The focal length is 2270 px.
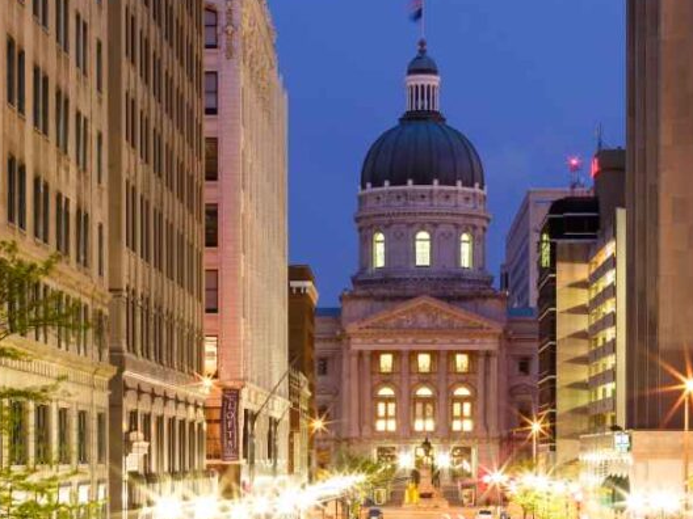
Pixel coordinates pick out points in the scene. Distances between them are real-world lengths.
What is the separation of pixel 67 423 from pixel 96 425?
5.77 m

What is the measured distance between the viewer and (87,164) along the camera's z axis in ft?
240

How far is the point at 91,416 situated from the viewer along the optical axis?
239ft

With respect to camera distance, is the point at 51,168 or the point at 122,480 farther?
the point at 122,480

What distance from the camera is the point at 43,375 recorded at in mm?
63173

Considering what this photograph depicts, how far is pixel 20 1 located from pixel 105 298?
1698 cm

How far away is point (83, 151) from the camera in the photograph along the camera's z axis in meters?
72.5

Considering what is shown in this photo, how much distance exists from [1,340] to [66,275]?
1465 cm

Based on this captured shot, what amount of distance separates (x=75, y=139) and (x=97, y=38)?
6.29 m

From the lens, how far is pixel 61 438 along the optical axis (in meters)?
67.2

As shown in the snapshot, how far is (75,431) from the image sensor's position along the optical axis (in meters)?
69.4

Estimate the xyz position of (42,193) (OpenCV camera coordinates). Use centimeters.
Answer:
(-862, -188, 6456)

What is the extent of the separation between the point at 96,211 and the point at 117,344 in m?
5.87

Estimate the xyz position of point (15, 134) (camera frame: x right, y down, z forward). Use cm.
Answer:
(-871, -329, 5985)

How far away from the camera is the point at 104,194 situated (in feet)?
253

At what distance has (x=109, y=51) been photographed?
262ft

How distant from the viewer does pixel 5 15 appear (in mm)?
58727

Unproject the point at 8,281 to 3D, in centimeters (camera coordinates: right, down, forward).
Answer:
(-740, 47, 4990)

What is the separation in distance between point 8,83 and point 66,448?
11.9m
